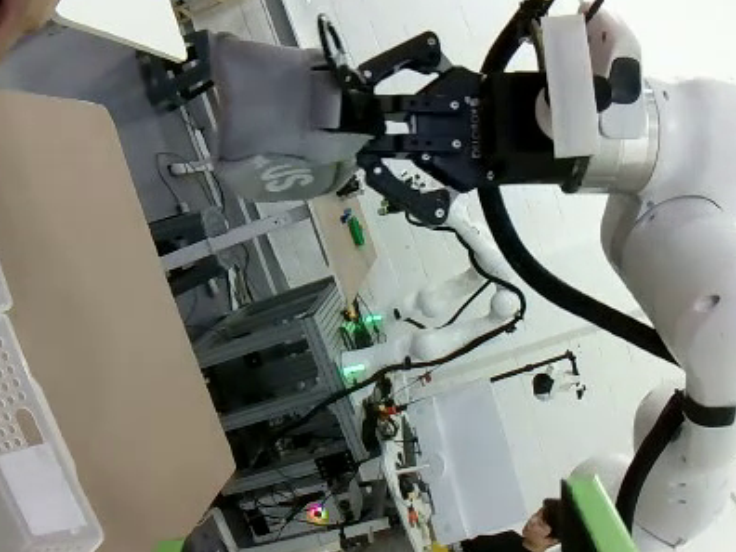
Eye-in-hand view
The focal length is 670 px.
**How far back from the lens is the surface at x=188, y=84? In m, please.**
3.411 m.

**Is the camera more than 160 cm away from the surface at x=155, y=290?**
No.

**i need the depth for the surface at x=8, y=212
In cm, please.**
65.1 cm.

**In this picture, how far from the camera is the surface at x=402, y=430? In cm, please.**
269.3 cm.

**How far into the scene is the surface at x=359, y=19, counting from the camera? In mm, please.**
3936 mm.

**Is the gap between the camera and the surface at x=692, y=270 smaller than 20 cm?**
No.

